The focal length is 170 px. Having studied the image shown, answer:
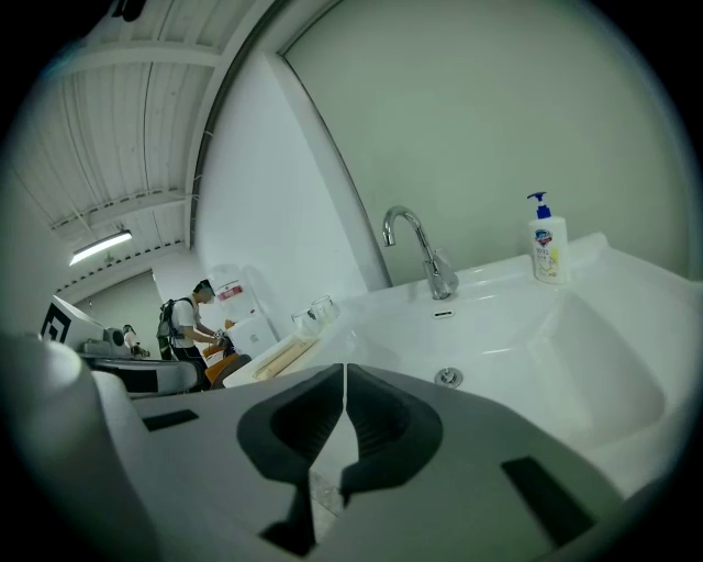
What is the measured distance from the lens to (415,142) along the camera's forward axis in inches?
18.48

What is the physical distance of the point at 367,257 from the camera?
2.151ft

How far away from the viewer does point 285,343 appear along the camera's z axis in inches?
21.10

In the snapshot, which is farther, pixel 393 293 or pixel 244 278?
pixel 244 278

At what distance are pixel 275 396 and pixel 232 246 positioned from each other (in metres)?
1.611

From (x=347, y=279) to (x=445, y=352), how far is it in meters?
0.425

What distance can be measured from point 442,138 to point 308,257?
71.0cm

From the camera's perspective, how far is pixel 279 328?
3.947 feet

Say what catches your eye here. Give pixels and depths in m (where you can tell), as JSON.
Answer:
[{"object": "tap", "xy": [439, 281]}, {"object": "soap bottle", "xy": [547, 250]}, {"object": "drain", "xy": [447, 378], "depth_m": 0.322}, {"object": "basin", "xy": [571, 362]}, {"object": "backpack", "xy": [166, 330]}]

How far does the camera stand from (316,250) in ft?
2.292

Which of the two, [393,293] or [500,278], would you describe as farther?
[393,293]

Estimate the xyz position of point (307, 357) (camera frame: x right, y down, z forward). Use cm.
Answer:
(-11.5, 20.6, 43.0)

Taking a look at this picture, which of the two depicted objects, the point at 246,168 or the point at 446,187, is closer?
the point at 446,187

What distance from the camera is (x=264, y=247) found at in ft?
3.114

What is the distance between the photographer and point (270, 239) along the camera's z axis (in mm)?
881

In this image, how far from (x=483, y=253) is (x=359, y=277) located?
453 millimetres

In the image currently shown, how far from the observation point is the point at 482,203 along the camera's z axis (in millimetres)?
428

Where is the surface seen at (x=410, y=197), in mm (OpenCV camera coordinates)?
(228, -318, 556)
